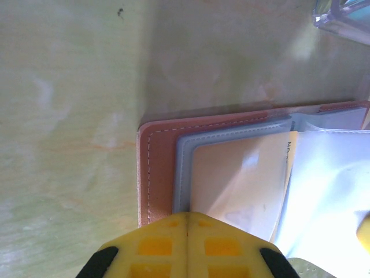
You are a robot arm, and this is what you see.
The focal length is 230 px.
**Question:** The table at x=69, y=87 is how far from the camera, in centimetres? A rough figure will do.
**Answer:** 6

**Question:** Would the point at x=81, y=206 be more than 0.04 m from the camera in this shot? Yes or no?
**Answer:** Yes

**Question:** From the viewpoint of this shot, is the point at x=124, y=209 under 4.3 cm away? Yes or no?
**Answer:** No

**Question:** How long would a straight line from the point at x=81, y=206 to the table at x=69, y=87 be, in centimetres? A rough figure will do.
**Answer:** 4

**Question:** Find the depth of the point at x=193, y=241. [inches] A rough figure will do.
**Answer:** 3

